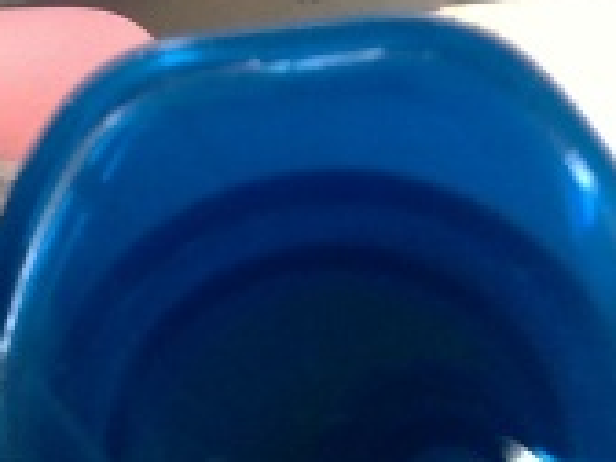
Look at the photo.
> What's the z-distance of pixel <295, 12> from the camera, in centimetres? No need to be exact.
The depth is 18cm.
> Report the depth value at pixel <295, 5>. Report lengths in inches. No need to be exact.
7in, roughly.
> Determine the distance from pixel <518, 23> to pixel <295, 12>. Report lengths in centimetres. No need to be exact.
My estimate is 6cm.
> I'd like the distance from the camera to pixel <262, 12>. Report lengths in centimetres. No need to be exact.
That's 18cm.
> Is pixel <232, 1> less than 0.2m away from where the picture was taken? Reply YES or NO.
YES
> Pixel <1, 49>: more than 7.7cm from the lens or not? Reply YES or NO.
YES
